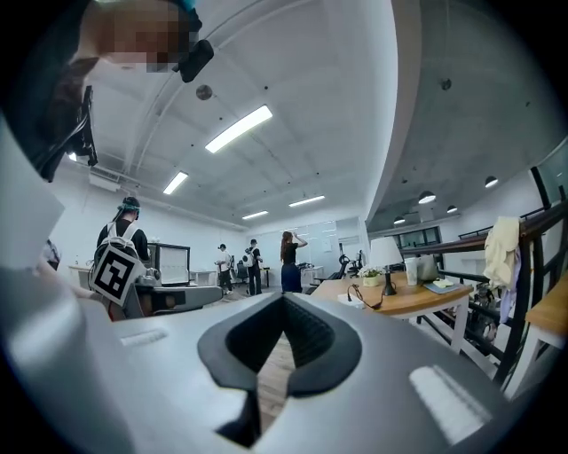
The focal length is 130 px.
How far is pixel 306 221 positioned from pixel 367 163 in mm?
3132

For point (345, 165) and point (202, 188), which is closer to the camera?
point (345, 165)

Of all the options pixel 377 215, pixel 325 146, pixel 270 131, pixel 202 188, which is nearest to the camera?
pixel 270 131

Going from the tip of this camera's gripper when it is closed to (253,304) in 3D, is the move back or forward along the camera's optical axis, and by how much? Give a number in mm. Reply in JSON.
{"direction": "back", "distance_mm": 24}

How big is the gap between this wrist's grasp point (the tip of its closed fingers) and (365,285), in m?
1.174

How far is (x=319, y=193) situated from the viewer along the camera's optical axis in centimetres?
509.3

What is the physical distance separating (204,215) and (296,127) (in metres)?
4.138

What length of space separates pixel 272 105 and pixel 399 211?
6379 mm

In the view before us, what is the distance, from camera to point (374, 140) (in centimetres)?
166.7

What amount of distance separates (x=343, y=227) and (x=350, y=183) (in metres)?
1.681

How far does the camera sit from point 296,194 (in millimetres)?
5363

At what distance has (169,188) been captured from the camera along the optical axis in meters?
2.641

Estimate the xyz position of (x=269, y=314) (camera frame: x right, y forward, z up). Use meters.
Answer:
(-0.010, 0.086, -0.062)

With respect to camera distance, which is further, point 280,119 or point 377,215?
point 377,215

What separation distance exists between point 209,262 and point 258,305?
560.3 cm

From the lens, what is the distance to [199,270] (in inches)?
169.14

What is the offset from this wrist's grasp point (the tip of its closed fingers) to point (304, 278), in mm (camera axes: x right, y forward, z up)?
(609, 3546, -1415)

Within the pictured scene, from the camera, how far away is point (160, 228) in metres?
3.408

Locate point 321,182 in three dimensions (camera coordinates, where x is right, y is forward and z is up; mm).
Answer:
(1375, 4613, 1638)

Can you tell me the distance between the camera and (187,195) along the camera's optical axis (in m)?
4.543

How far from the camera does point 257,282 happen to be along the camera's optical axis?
414.6 cm

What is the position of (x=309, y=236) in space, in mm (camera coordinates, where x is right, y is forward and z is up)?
(996, 5149, -348)

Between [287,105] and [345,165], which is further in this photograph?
[345,165]

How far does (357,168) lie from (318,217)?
2.235m

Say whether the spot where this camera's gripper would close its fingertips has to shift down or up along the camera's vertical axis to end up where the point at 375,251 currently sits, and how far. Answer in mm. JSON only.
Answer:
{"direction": "down", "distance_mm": 93}

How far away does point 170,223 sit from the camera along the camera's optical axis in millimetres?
3748

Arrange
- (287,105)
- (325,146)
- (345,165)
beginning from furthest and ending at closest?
(345,165) > (325,146) > (287,105)
